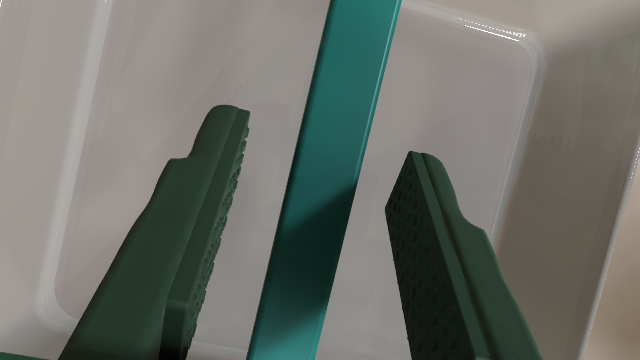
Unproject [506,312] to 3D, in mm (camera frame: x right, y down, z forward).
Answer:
(34, 24, 86)

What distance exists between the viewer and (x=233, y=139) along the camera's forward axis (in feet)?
0.370

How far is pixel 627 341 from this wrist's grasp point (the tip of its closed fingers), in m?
0.189

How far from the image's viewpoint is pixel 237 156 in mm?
112

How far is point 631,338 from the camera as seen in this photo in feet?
0.741

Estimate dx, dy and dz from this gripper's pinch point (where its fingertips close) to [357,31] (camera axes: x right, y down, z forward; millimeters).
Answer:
(10, -31, -13)

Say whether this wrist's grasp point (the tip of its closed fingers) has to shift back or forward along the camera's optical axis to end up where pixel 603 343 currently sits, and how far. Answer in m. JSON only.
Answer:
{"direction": "forward", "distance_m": 0.078}

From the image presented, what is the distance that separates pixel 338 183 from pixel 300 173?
0.011 meters

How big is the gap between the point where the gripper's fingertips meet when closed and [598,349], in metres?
0.179

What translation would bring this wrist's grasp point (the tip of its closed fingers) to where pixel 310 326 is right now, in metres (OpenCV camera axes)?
(-0.003, 0.054, -0.008)

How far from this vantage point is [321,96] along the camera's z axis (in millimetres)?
133

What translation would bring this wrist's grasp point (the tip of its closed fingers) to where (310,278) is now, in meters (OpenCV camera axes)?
(-0.003, 0.039, -0.009)

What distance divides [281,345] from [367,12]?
0.099 m

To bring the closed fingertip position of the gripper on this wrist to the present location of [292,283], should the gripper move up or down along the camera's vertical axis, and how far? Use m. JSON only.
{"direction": "down", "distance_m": 0.041}

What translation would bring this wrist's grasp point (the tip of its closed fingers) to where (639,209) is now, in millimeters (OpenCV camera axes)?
(149, 24, 75)

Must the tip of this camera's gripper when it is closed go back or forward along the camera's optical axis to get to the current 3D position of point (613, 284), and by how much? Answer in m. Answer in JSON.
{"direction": "forward", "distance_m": 0.076}

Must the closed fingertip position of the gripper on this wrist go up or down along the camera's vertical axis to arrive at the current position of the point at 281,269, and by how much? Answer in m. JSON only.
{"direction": "down", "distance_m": 0.036}

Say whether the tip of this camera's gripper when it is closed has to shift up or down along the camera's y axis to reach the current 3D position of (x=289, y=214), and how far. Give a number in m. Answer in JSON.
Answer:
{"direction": "down", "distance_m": 0.021}

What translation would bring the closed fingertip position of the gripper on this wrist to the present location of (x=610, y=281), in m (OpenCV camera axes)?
(0.136, 0.058, 0.076)
